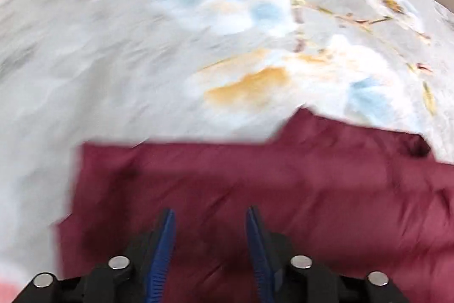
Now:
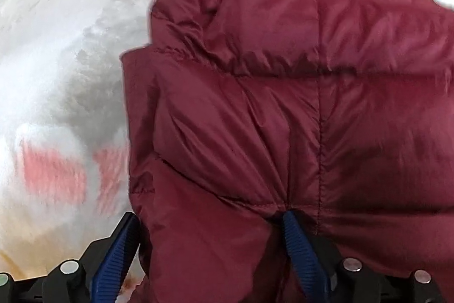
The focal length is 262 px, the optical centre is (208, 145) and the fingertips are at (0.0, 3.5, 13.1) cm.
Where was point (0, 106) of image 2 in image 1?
out of view
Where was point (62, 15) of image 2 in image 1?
[7, 152]
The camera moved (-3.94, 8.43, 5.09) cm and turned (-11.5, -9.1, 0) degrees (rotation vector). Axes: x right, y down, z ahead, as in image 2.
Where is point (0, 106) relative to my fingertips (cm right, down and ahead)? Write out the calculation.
Match in image 1: out of view, so can't triangulate
Estimated depth ≈ 17.5 cm
Right of the camera ≈ -18.5 cm
Down from the camera ≈ -3.5 cm
From the fingertips = (right, down, depth) - fingertips = (-18.5, -3.5, 17.5) - (0.0, 3.5, 13.1) = (-18.5, -7.0, 4.4) cm
Would the fingertips close on that exact spot? no
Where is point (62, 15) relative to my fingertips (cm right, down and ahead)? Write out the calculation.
Match in image 1: (7, 152)
Lens distortion: too large to triangulate
Estimated depth ≈ 19.8 cm
Right of the camera ≈ -14.0 cm
Down from the camera ≈ -12.4 cm
From the fingertips = (right, down, depth) - fingertips = (-14.0, -12.4, 19.8) - (0.0, 3.5, 13.1) = (-14.0, -15.9, 6.7) cm
Would the fingertips close on that exact spot? no
